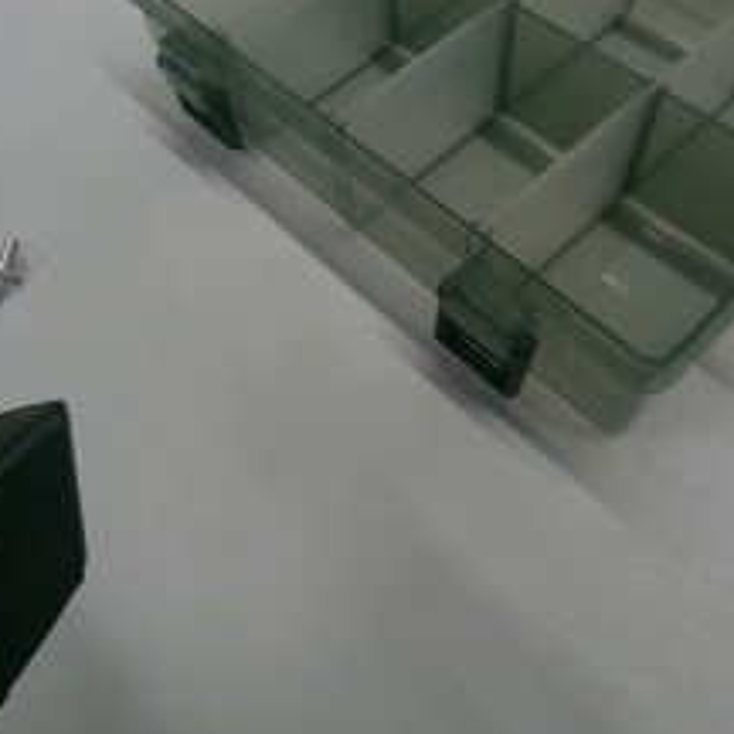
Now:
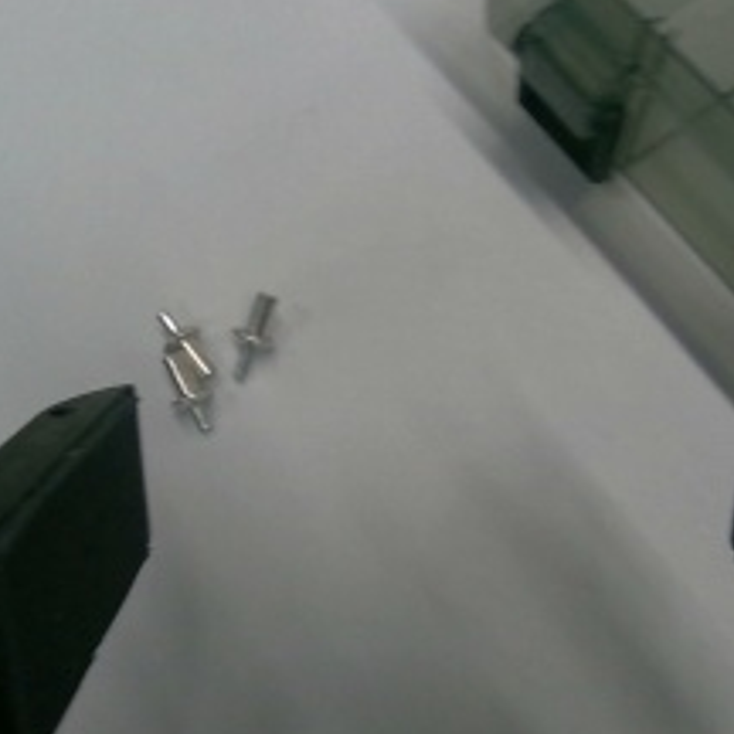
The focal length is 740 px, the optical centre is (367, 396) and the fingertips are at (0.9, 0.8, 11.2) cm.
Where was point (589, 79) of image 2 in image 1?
[195, 74]
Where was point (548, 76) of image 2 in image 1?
[178, 81]
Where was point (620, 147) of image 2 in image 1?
[238, 122]
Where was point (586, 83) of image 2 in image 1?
[195, 77]
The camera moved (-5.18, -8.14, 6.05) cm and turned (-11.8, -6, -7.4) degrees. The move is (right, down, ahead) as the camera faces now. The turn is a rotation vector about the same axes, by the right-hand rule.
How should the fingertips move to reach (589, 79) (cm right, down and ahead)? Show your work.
In image 1: (195, 74)
Lens distortion: small
Corrected for the turn = (195, 74) rotated by (11.8, 6, 7.4) degrees = (316, -138)
Parallax in x = 316 − 589 = -273 px
Pixels from centre = 316 − 367 = -51 px
Depth = (focal length × move right − pixels from centre × move ahead) / parallax = (740 × (-5.18) − (-51) × 6.05) / (-273) = (-3833.2 − (-308.55)) / (-273) = -3524.65 / (-273) = 12.9 cm
Right of the camera = (x − centre x) × depth / focal length = (589 − 367) × 12.9 / 740 = 3.9 cm
Down from the camera = (y − centre y) × depth / focal length = (79 − 396) × 12.9 / 740 = -5.5 cm
Offset = (right, down, depth) − fingertips = (3.9, -5.5, 12.9) − (0.9, 0.8, 11.2) = (3.0, -6.3, 1.7) cm
Is that point where the fingertips would close? no
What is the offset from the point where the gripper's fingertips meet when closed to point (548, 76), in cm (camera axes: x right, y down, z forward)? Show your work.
In image 1: (178, 81)
Lens distortion: small
Corrected for the turn = (178, 81) rotated by (11.8, 6, 7.4) degrees = (297, -131)
Parallax in x = 297 − 548 = -251 px
Pixels from centre = 297 − 367 = -70 px
Depth = (focal length × move right − pixels from centre × move ahead) / parallax = (740 × (-5.18) − (-70) × 6.05) / (-251) = (-3833.2 − (-423.5)) / (-251) = -3409.7 / (-251) = 13.6 cm
Right of the camera = (x − centre x) × depth / focal length = (548 − 367) × 13.6 / 740 = 3.3 cm
Down from the camera = (y − centre y) × depth / focal length = (76 − 396) × 13.6 / 740 = -5.9 cm
Offset = (right, down, depth) − fingertips = (3.3, -5.9, 13.6) − (0.9, 0.8, 11.2) = (2.4, -6.7, 2.4) cm
Is that point where the fingertips would close? no
